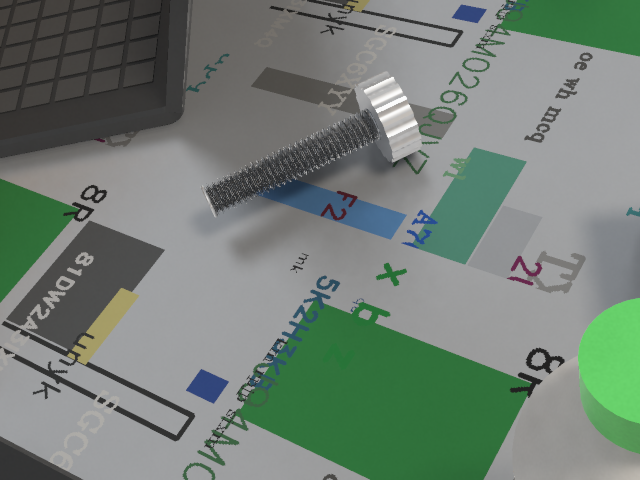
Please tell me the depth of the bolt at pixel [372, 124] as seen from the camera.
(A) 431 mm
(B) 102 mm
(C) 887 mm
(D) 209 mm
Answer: A
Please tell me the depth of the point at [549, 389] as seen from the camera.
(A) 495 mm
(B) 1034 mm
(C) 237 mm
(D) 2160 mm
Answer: C
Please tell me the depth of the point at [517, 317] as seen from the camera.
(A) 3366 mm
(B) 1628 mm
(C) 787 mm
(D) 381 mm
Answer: D
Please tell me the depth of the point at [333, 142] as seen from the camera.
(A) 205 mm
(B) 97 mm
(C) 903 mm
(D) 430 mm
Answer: D
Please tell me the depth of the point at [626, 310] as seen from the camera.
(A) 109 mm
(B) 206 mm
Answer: B
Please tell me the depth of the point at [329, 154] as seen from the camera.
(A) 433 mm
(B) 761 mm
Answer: A
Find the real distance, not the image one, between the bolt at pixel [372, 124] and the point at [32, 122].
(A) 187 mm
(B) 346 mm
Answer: A
